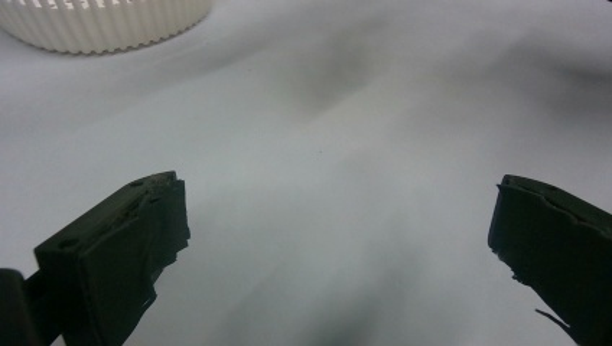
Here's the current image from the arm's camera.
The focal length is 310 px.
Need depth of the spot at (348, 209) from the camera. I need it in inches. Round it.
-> 6 inches.
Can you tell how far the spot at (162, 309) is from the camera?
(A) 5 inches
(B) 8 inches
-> A
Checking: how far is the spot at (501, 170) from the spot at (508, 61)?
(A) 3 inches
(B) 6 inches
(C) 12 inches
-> B
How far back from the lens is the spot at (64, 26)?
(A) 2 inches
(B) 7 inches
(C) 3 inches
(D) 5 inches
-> B
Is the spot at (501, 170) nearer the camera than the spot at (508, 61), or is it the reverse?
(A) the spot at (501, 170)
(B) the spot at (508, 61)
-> A
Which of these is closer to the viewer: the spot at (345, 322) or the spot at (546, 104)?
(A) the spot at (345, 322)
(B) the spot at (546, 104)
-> A
